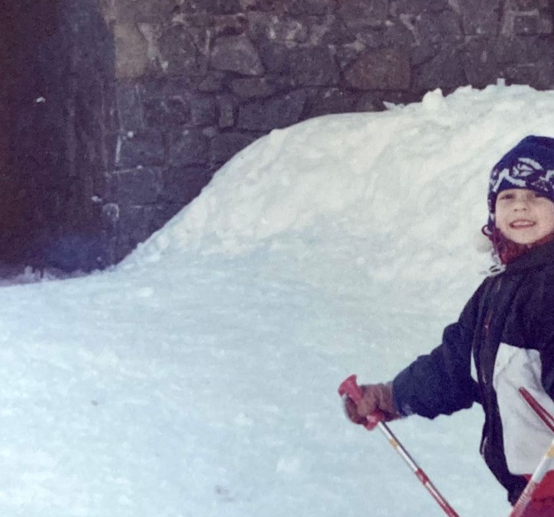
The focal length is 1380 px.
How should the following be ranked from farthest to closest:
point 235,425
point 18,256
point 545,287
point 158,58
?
point 18,256 > point 158,58 > point 235,425 > point 545,287

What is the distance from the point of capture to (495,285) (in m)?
2.93

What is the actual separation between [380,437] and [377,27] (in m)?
5.12

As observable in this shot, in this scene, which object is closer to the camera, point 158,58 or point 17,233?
point 158,58

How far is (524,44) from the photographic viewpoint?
395 inches

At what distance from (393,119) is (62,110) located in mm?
3366

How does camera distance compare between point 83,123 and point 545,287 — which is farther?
point 83,123

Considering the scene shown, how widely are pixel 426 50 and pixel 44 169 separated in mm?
3770

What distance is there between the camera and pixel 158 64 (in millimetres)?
9565

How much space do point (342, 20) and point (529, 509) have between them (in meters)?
7.31

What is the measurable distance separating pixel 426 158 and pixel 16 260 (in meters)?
4.51

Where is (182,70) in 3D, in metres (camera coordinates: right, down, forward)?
(-0.65, -1.30, 9.61)

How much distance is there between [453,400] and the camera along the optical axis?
3055mm

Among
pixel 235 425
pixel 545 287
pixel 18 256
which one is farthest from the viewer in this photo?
pixel 18 256

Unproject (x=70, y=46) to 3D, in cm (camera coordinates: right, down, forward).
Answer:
(-161, -166, 1089)

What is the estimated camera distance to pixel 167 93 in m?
9.60

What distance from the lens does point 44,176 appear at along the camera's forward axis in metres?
12.0

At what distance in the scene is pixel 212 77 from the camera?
9660 millimetres

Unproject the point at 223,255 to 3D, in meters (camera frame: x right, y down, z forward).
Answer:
(-0.33, -0.02, 8.49)

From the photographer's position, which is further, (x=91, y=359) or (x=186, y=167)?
(x=186, y=167)

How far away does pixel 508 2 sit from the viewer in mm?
10006

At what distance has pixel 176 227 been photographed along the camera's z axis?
9.26m

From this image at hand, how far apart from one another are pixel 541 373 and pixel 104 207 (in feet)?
24.2
